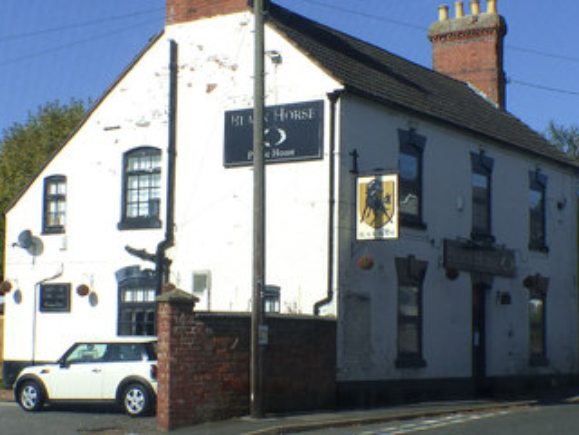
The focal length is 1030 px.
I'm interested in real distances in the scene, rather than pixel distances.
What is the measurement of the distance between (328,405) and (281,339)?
2.17 meters

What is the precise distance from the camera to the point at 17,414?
70.6 ft

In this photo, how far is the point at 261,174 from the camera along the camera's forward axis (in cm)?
1914

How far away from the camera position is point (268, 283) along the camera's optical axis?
23.4 meters

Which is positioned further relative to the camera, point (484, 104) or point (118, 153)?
point (484, 104)

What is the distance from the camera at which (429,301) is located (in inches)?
995

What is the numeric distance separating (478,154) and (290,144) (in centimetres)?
694

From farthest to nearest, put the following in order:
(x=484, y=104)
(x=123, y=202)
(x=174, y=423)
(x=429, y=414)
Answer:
1. (x=484, y=104)
2. (x=123, y=202)
3. (x=429, y=414)
4. (x=174, y=423)

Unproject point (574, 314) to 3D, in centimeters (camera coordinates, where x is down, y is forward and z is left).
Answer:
(320, 3341, -933)

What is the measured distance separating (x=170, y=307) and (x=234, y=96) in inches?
296

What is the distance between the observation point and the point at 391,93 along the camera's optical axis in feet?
82.0

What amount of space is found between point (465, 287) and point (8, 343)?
12.1 meters

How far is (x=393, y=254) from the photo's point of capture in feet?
78.6

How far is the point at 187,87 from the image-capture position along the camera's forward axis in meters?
25.3

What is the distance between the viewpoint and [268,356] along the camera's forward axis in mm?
19971

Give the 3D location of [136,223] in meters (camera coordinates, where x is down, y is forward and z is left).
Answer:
(0.14, 25.90, 3.73)

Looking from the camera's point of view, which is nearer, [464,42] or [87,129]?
[87,129]

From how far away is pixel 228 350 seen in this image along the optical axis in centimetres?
1929

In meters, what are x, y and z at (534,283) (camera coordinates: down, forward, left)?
(1.97, 30.23, -7.25)

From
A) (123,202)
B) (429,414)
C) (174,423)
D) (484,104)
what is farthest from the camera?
(484,104)

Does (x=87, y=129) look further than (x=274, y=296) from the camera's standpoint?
Yes

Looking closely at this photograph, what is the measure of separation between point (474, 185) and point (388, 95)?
4.71m

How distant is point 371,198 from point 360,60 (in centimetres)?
591
